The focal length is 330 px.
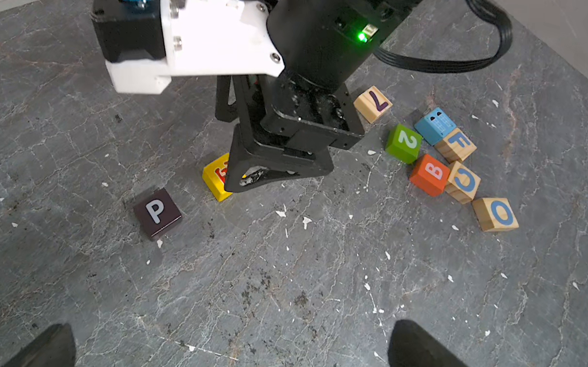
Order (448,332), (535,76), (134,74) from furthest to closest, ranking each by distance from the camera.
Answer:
(535,76)
(448,332)
(134,74)

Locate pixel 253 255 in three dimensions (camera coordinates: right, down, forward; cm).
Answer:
(-3.8, 5.7, 28.3)

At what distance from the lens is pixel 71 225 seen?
0.238 metres

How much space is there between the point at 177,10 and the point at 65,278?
0.670ft

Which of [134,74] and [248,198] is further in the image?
[248,198]

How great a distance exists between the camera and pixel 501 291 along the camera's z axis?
14.07 inches

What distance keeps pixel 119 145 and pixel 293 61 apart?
0.632 ft

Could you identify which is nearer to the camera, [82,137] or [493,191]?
[82,137]

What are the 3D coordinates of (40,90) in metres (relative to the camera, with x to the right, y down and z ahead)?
(-0.241, -0.082, 0.266)

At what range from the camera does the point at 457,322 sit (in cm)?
32.8

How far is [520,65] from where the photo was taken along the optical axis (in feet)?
1.709

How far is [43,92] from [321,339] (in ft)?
1.058

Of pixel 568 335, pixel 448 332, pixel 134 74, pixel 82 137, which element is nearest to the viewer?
pixel 134 74

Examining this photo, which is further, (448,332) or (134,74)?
(448,332)

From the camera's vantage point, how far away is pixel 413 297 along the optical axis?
322mm

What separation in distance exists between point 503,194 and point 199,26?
38.2 cm

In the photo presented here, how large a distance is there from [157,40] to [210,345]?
0.206m

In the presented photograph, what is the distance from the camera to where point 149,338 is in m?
0.233

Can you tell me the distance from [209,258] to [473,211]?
0.920ft

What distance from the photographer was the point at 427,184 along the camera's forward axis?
1.200ft

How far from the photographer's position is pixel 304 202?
320 millimetres

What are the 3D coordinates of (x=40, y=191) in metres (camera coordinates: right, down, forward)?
(-0.211, 0.007, 0.238)

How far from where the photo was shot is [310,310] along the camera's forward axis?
28.4cm
